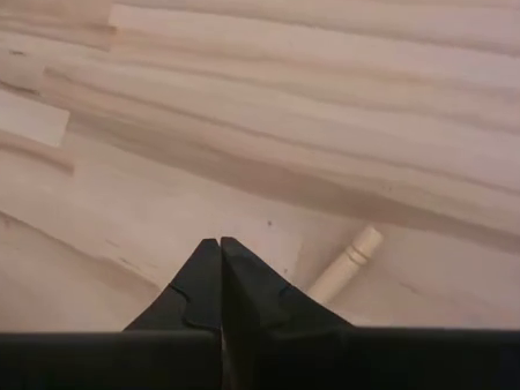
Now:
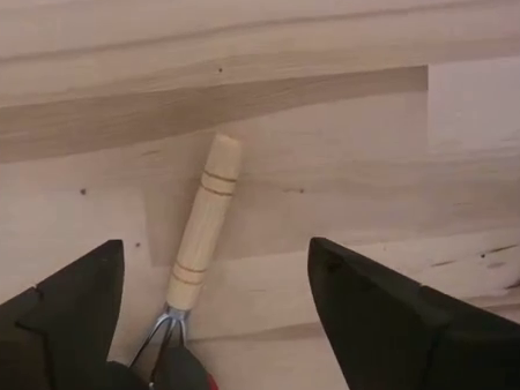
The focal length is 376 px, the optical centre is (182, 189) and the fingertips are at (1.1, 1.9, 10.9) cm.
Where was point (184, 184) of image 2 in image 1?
[332, 246]
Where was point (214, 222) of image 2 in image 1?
[343, 279]
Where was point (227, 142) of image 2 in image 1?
[374, 233]
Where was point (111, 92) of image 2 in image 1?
[311, 174]
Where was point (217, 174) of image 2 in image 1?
[359, 250]
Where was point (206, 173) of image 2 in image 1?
[352, 246]
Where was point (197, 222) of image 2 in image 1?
[332, 273]
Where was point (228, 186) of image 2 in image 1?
[362, 260]
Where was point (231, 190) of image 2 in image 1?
[362, 264]
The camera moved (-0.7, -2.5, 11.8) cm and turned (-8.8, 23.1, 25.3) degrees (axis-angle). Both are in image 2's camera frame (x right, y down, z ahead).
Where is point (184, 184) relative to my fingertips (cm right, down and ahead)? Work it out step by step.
In image 1: (332, 246)
Lens distortion: small, but the point shifts too little to triangulate reliably
Depth ≈ 19.6 cm
Right of the camera = (x - centre x) * depth / focal length = (184 - 182) * 19.6 / 376 = 0.1 cm
Down from the camera = (y - centre y) * depth / focal length = (184 - 189) * 19.6 / 376 = -0.3 cm
Offset = (right, down, depth) - fingertips = (0.1, -0.3, 19.6) - (1.1, 1.9, 10.9) = (-1.0, -2.2, 8.7) cm
If I closed now, would that point be between the fingertips? no
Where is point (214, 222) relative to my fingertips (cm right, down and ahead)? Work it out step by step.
In image 1: (343, 279)
Lens distortion: small
Corrected for the turn = (343, 279) rotated by (8.8, -23.1, -25.3) degrees = (194, 178)
Parallax in y = 178 - 222 = -44 px
Pixels from centre = 178 - 189 = -11 px
Depth = (focal length * move down - pixels from centre * move ahead) / parallax = (376 * (-2.5) - (-11) * 11.8) / (-44) = (-940 - (-129.8)) / (-44) = -810.2 / (-44) = 18.4 cm
Right of the camera = (x - centre x) * depth / focal length = (214 - 182) * 18.4 / 376 = 1.6 cm
Down from the camera = (y - centre y) * depth / focal length = (222 - 189) * 18.4 / 376 = 1.6 cm
Offset = (right, down, depth) - fingertips = (1.6, 1.6, 18.4) - (1.1, 1.9, 10.9) = (0.5, -0.3, 7.5) cm
If I closed now, would that point be between the fingertips? no
